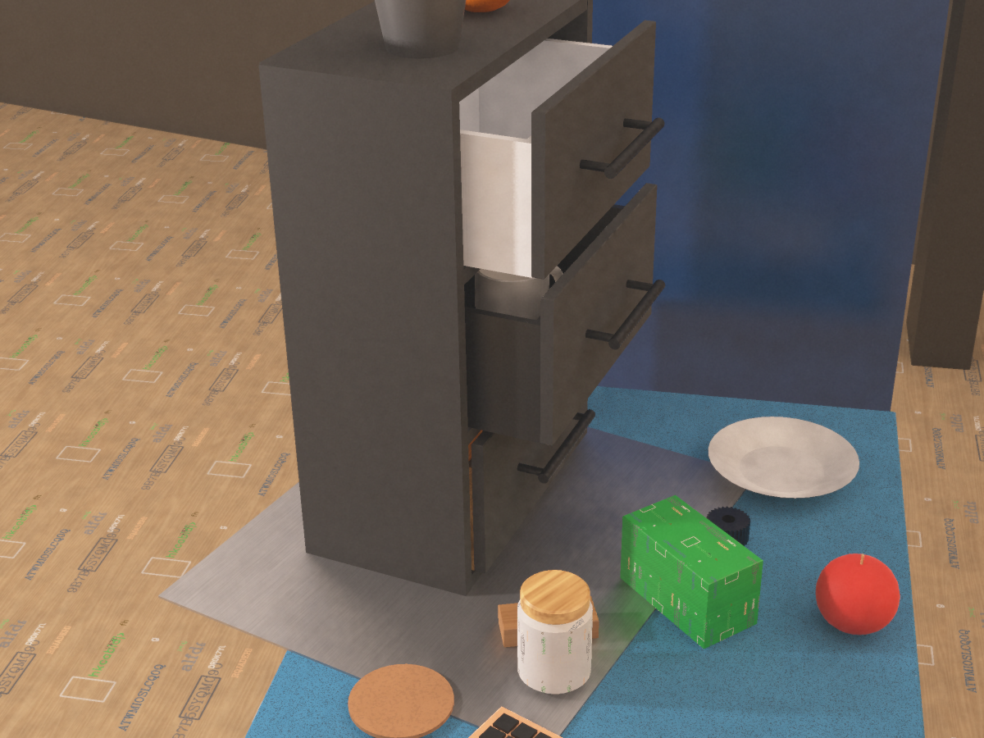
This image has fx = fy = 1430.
Camera distance of the box at pixel column 690, row 571? Answer in a sentence.
From the lens, the box at pixel column 690, row 571 is about 1.3m away.
Taking 0.68m as the threshold, is point column 571, row 16 beyond it from the camera? (yes/no)
Yes.
Tell me how far into the scene point column 680, row 626 sits, measured from the camera. Answer in a sentence.
The range from the camera to point column 680, row 626 is 1.3m.
what is distance between the plate at pixel column 783, row 457 and the jar at pixel column 554, row 631
Answer in a sentence.
Taking depth into account, the plate at pixel column 783, row 457 and the jar at pixel column 554, row 631 are 0.5m apart.
Which is the more faraway one, the jar at pixel column 554, row 631 or point column 530, row 561? Answer in a sentence.
Measured from the camera, the farther of the jar at pixel column 554, row 631 and point column 530, row 561 is point column 530, row 561.
Which is at less depth: the plate at pixel column 783, row 457 or point column 533, row 658? Answer in a sentence.
Measured from the camera, the closer of the plate at pixel column 783, row 457 and point column 533, row 658 is point column 533, row 658.
